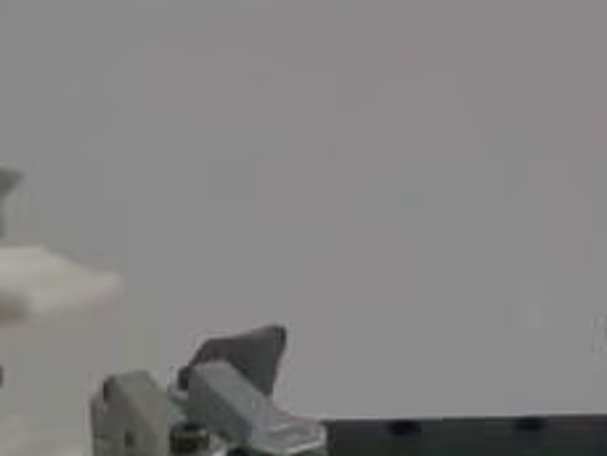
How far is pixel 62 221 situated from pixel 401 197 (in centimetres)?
23.5

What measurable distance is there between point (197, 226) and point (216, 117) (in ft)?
0.253

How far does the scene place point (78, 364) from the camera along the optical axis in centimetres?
63.4

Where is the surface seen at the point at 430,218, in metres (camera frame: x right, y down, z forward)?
(0.092, -0.007, 0.619)

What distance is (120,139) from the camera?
0.631 metres

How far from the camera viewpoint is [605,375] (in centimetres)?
61.5

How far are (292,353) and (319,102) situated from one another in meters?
0.177

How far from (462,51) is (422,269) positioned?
0.159 metres

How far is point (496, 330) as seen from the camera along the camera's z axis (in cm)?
61.7

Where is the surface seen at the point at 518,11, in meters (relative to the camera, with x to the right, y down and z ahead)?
(0.156, -0.157, 0.613)

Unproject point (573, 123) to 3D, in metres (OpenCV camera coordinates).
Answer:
(0.197, -0.076, 0.613)

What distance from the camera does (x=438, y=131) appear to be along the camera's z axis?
24.33 inches

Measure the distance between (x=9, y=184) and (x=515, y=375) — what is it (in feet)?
1.364

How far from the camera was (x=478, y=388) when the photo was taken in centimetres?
61.7

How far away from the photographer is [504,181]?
2.022 feet

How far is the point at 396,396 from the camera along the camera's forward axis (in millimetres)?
619

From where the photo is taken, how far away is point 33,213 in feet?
2.082

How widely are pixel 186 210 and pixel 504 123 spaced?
0.233 meters
